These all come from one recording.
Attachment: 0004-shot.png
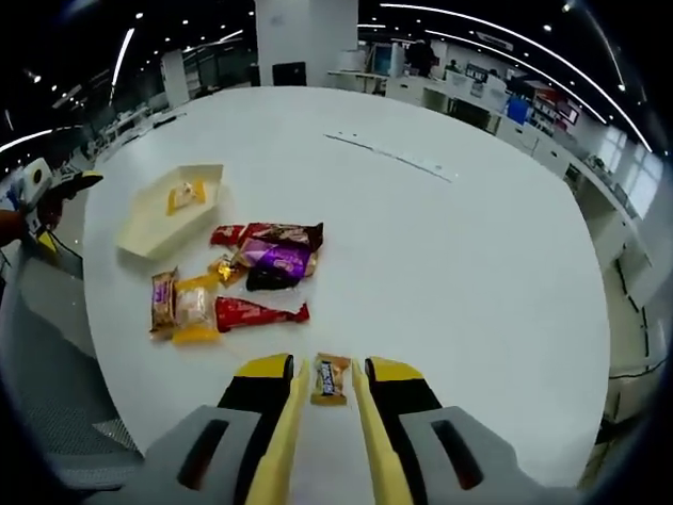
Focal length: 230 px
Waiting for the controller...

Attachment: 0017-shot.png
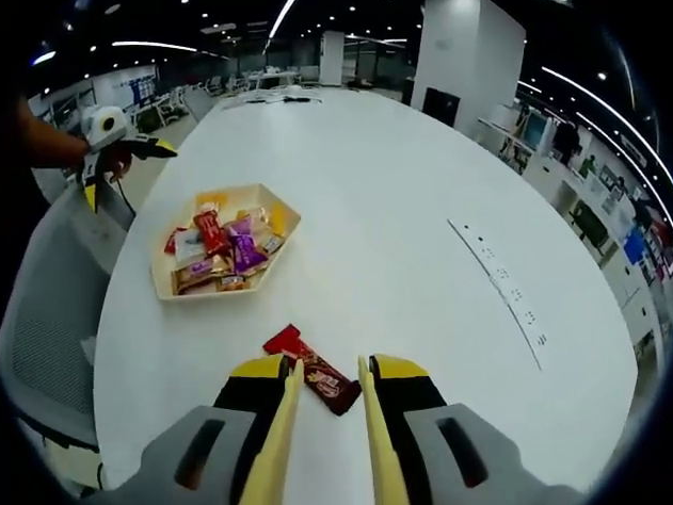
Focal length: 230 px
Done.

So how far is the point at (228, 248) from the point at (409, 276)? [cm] ~22.5 cm
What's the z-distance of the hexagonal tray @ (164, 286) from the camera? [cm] ~20.6 cm
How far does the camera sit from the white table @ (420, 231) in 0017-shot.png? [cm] ~33.0 cm
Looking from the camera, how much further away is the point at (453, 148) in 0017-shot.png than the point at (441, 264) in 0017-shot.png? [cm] ~37.2 cm
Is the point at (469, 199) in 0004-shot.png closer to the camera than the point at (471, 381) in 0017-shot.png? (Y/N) N
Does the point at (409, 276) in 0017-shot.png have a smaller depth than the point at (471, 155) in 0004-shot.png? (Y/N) Y
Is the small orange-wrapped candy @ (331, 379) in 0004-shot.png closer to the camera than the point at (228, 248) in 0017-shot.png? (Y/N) Y
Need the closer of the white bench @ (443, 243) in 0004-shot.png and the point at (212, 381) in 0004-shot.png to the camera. the point at (212, 381) in 0004-shot.png
